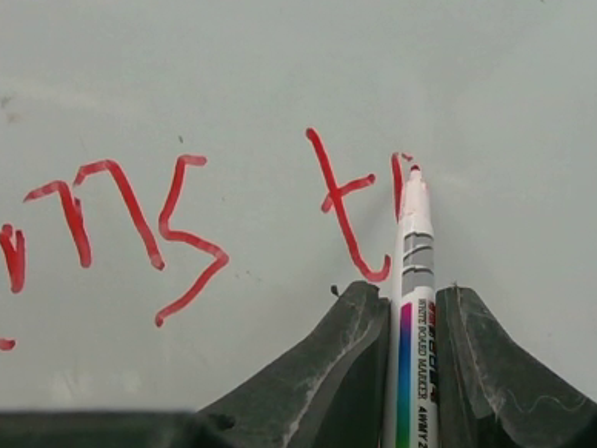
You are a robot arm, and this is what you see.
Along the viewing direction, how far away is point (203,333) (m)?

0.221 m

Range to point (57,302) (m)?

0.220 m

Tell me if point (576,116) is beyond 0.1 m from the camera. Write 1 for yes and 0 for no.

1

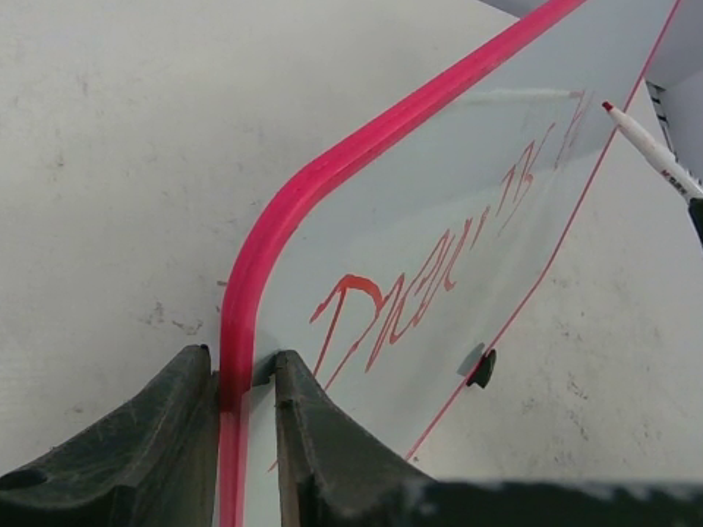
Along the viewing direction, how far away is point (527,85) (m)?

0.221 m

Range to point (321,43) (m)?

0.536 m

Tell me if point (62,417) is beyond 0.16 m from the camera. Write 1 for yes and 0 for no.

1

